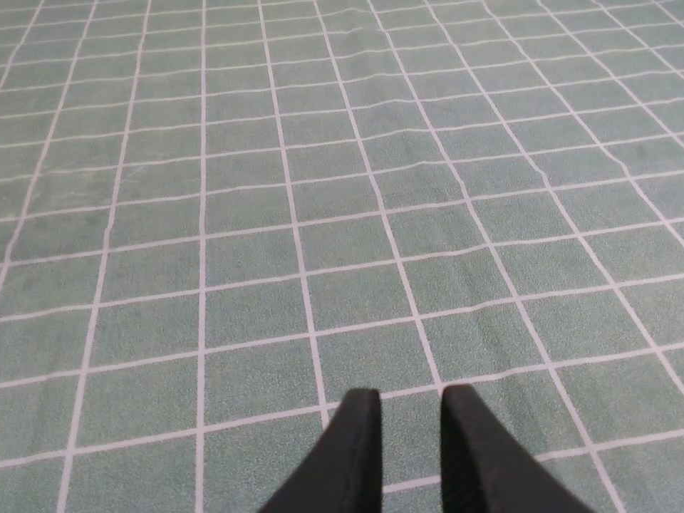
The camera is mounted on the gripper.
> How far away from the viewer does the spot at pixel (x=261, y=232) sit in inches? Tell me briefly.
I'd estimate 13.6 in.
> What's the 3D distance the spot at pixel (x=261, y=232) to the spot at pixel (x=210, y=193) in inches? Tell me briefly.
Somewhere around 1.9 in.
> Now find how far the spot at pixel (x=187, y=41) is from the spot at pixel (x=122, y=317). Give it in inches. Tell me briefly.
They're about 11.9 in apart.
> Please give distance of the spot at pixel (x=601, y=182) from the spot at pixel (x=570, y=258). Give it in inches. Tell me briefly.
My estimate is 2.8 in.
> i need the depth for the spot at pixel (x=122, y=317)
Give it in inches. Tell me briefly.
12.0 in, roughly.
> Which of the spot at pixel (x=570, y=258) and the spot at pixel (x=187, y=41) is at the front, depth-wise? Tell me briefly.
The spot at pixel (x=570, y=258).
